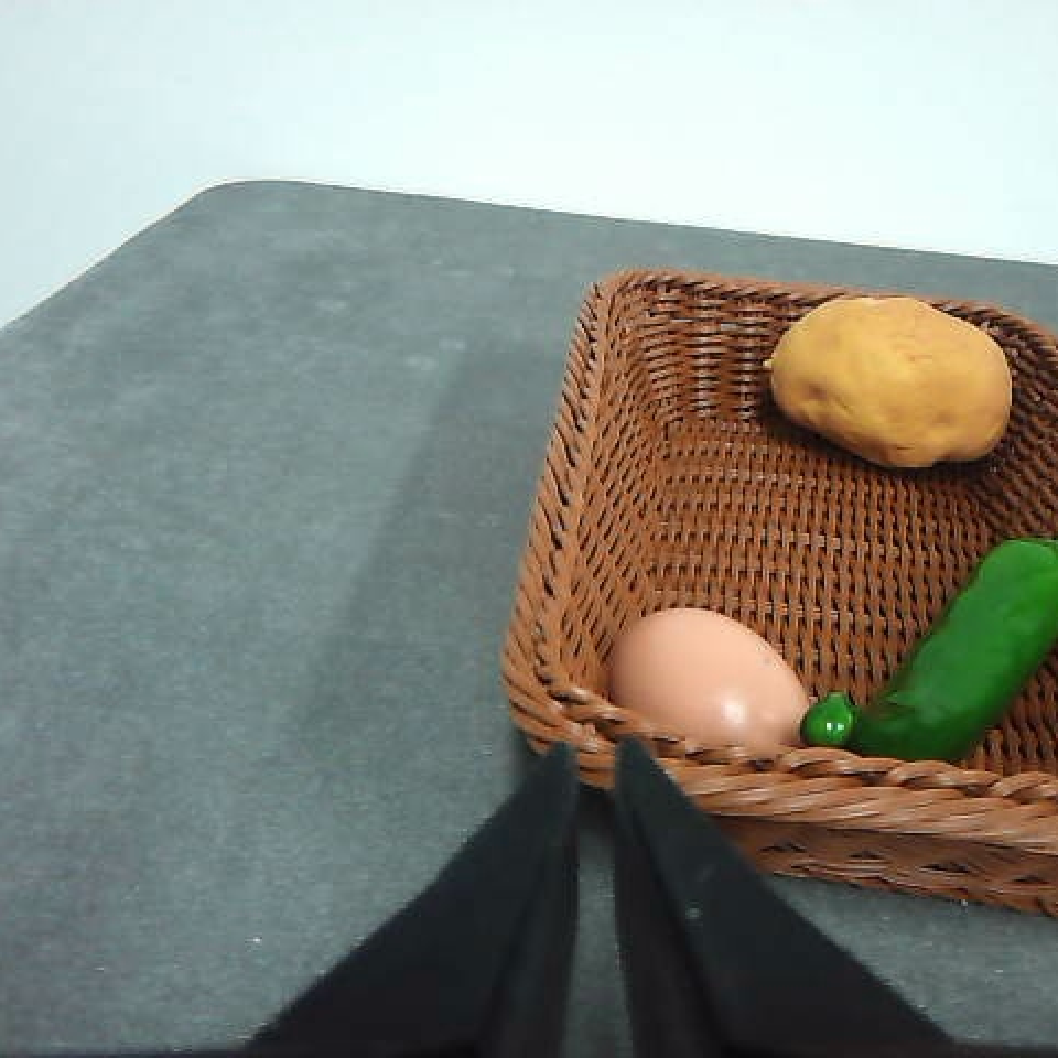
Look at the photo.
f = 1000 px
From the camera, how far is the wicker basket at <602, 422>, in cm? 32.7 cm
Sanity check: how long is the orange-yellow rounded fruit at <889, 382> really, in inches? 3.6 in
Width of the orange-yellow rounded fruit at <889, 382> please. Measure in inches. 2.6 in
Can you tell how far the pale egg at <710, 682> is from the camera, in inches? 9.5 in
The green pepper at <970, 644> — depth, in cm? 27.7 cm
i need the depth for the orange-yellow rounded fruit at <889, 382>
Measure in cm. 37.1 cm
